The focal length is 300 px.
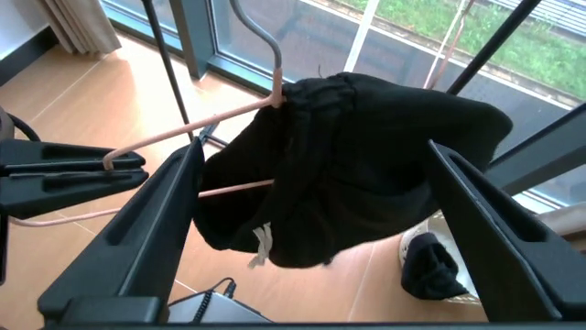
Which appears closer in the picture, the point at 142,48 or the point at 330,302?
the point at 330,302

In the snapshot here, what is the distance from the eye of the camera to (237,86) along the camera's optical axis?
1.55 m

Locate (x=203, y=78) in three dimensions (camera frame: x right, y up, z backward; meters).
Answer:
(-0.464, 0.462, -1.558)

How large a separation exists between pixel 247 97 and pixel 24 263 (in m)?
1.13

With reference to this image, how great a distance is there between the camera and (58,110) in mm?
1394

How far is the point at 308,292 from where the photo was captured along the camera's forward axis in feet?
3.68

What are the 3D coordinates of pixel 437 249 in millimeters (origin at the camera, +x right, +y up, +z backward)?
(521, -300, -1047)

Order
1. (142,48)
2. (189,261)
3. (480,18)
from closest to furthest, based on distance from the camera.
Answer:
(480,18)
(189,261)
(142,48)

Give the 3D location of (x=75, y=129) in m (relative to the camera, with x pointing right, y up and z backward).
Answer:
(-1.003, 0.167, -1.355)

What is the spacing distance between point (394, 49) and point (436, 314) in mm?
1011

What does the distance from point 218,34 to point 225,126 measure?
17.72 inches

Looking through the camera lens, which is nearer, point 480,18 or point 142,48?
point 480,18

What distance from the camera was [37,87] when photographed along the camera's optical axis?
144.9 centimetres

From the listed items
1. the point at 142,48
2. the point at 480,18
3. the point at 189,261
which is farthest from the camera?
the point at 142,48

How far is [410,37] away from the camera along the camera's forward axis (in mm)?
1005

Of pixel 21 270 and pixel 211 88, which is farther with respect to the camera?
pixel 211 88

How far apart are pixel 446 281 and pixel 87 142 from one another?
1587 millimetres

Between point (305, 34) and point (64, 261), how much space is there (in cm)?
131.0

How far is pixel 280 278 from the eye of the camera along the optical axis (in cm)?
113.8

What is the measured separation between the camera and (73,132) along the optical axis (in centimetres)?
134.6

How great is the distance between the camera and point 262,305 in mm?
1091

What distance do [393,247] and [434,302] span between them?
0.25m

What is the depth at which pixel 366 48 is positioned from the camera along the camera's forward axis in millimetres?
1144
